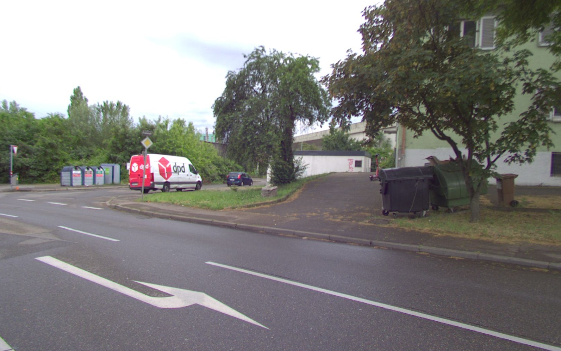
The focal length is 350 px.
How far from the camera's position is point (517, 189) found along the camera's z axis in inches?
423

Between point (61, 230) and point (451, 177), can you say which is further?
point (451, 177)

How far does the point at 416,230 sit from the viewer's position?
9014 millimetres

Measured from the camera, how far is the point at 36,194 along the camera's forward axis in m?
22.6

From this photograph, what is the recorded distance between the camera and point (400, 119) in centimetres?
1202

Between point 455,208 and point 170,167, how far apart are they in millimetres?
18625

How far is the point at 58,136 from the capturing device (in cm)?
3675

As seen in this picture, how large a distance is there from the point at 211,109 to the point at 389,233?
489 inches

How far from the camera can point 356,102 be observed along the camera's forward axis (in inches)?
339

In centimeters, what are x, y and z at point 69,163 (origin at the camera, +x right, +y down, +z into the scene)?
(-2142, -120, 3415)

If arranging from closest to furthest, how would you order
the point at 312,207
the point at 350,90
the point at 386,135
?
the point at 350,90 → the point at 312,207 → the point at 386,135

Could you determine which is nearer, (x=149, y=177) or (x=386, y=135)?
(x=149, y=177)

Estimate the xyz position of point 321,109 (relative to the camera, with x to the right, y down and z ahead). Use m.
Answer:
(1.86, -2.97, 16.46)

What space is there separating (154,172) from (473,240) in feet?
62.1

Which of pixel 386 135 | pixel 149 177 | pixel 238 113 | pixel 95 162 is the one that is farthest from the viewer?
pixel 386 135

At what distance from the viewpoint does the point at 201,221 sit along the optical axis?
1101 centimetres

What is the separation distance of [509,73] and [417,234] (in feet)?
12.3

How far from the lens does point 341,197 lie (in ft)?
46.3

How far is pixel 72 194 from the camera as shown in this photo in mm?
22946

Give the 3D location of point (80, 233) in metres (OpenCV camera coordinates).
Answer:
(-5.10, 1.45, 8.64)

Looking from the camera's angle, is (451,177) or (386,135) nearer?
(451,177)

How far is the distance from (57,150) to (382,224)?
116ft

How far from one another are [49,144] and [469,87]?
36.6 metres
